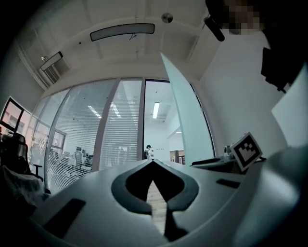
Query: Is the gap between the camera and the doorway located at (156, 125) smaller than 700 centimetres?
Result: Yes.
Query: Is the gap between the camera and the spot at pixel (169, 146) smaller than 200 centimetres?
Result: No.
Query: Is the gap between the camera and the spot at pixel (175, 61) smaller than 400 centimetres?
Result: Yes.
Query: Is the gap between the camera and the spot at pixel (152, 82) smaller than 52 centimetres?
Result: No.
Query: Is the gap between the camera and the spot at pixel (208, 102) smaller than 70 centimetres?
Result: No.
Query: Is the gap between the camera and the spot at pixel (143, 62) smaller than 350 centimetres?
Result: Yes.
